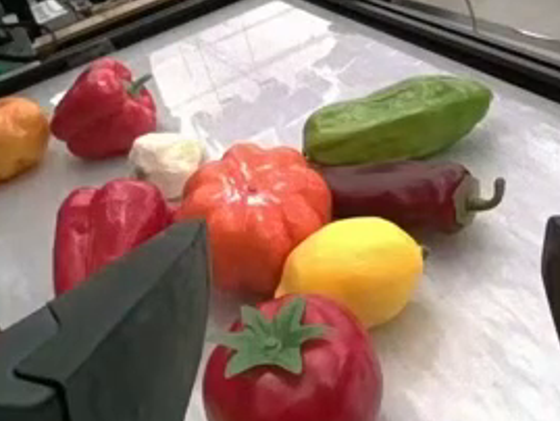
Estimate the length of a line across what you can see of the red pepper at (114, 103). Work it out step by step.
Real size ≈ 7.8 cm
Opposite edges: (70, 149), (139, 79)
Size in the image = √((139 − 70)² + (149 − 79)²) = 98 px
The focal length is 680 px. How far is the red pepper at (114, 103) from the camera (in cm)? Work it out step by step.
Distance from the camera = focal length × real size ÷ size in the image = 680 × 7.8 ÷ 98 = 54.1 cm
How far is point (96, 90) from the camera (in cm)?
53.0
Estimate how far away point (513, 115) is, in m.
0.47
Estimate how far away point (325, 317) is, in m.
0.26
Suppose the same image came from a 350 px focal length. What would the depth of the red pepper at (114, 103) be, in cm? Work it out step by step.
Distance from the camera = focal length × real size ÷ size in the image = 350 × 7.8 ÷ 98 = 27.9 cm
